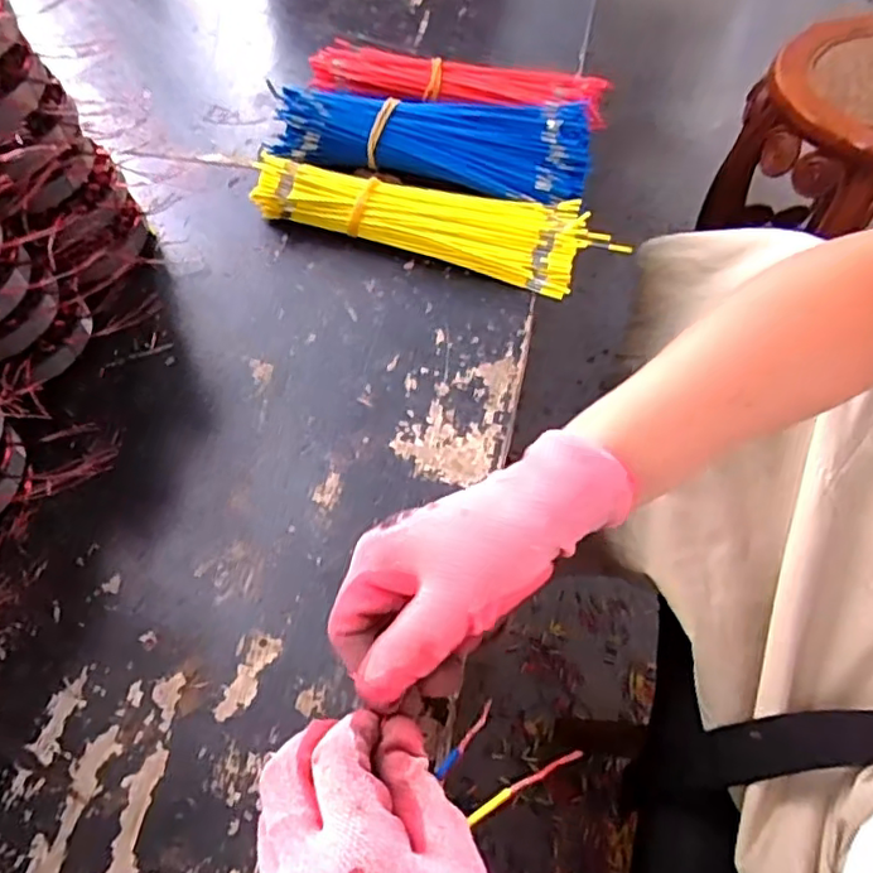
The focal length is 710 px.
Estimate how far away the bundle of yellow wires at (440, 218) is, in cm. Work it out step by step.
Edge pixels: (249, 194), (632, 252)
Actual size ≈ 28.2 cm
Size in pixels = √((632 - 249)² + (252 - 194)²) = 387 px
Depth = focal length · actual size / size in pixels = 710 · 28.2 / 387 = 51.7 cm
